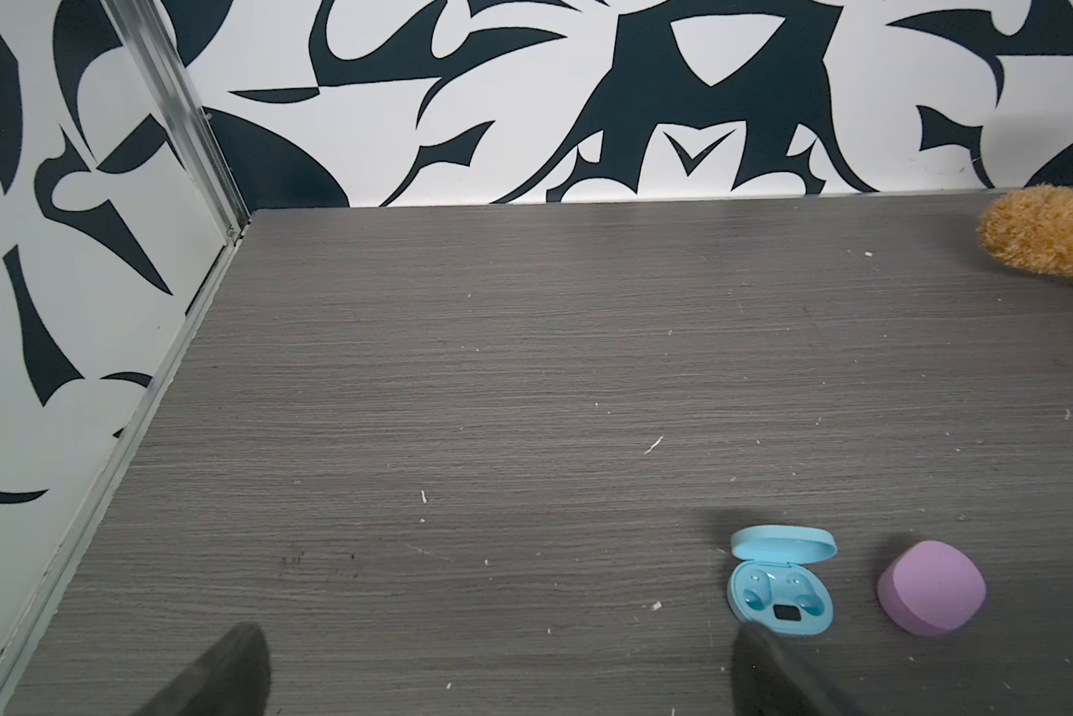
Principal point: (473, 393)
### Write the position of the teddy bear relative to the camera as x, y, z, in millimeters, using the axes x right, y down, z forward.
(533, -134, 454)

